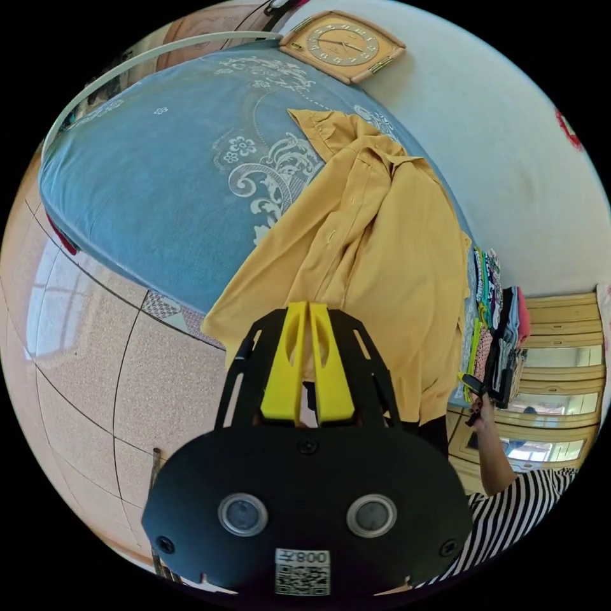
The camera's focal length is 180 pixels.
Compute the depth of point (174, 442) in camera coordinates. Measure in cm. 57.5 centimeters
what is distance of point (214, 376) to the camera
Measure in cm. 70.0 centimeters
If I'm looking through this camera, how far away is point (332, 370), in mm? 78 millimeters
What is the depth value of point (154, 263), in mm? 148 millimeters
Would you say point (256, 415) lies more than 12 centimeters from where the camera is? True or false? False
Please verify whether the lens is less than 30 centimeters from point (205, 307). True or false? True
